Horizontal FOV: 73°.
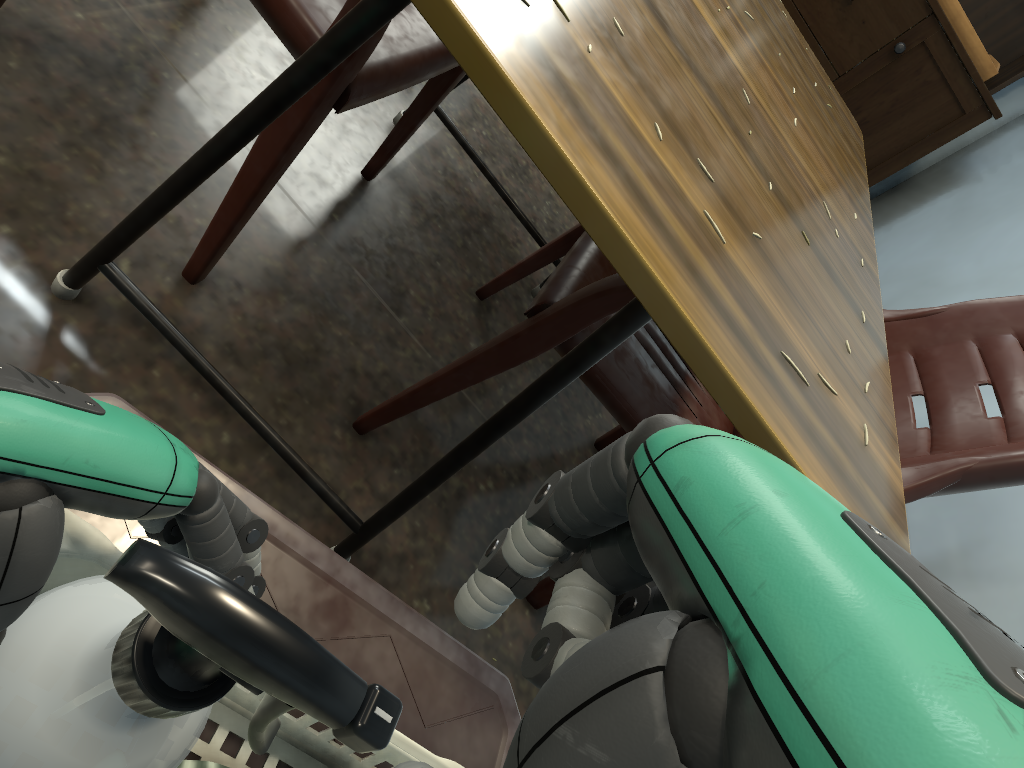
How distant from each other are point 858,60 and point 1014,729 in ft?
8.969

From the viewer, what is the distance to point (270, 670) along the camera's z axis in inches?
7.35

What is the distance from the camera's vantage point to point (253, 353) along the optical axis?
1077mm

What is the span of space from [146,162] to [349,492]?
603 mm

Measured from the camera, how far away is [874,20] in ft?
7.350

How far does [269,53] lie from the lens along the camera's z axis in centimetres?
139.2

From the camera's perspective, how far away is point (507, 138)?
77.02 inches

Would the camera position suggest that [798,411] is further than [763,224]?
No

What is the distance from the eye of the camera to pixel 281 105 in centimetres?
63.4

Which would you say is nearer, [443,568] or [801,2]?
[443,568]

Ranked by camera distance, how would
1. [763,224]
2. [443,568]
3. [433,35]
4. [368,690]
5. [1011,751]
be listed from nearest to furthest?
1. [1011,751]
2. [368,690]
3. [763,224]
4. [433,35]
5. [443,568]

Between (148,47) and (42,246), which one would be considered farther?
(148,47)

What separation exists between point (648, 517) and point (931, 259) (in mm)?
2472

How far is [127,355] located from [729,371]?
2.739 ft

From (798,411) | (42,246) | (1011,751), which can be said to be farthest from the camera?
(42,246)

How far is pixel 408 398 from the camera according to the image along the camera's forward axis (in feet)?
3.490

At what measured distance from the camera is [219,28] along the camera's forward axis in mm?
1321

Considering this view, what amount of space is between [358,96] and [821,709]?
891 mm

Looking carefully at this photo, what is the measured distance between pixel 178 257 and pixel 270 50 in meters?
0.590

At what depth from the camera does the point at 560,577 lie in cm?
17.8

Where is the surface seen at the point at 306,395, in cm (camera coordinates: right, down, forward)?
(-32.9, 1.8, 111.4)

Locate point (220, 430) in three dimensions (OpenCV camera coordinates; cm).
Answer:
(-41.3, 6.6, 98.6)

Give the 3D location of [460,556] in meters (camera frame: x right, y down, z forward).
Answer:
(-0.089, 0.298, 1.203)
